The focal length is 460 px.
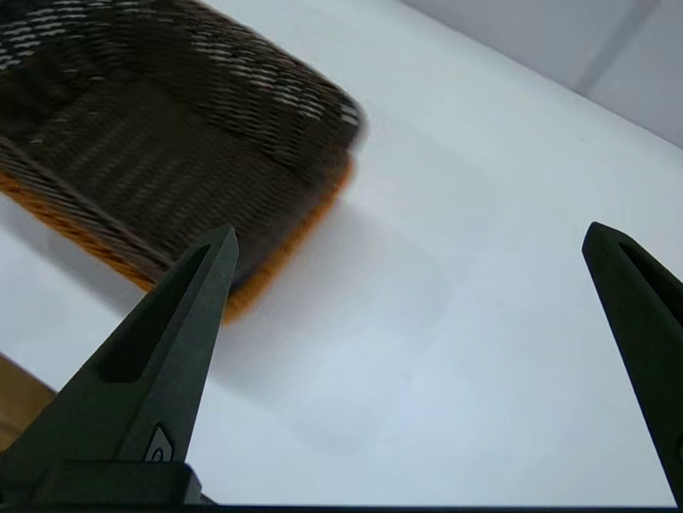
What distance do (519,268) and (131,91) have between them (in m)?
0.432

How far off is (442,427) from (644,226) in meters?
0.311

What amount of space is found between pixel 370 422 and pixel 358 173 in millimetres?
246

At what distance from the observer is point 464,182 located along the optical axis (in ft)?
1.589

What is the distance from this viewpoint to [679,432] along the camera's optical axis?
0.268 ft

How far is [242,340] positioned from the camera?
40.8cm

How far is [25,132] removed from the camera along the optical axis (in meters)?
0.442

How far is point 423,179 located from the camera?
0.483 meters

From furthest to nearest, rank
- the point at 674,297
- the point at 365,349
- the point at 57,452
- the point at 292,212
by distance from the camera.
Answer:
the point at 365,349 → the point at 292,212 → the point at 674,297 → the point at 57,452

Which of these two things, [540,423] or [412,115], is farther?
[412,115]

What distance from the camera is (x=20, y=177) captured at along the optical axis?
34.4 centimetres

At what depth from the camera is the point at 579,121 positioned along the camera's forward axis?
1.718 ft

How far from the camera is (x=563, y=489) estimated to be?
1.217 feet

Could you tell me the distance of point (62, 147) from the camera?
0.448 m

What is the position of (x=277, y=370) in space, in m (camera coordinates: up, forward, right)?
(-0.099, 0.399, -0.054)

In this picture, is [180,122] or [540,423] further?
[180,122]

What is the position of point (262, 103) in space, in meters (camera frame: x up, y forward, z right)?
(0.141, 0.429, -0.072)

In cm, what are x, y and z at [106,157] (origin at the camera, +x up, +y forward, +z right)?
(9.4, 44.9, -22.3)

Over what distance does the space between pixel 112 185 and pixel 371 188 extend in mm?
247

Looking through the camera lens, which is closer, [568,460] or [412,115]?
[568,460]

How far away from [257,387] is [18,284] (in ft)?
0.771

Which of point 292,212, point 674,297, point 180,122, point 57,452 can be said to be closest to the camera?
point 57,452

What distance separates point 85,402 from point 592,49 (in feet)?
1.801
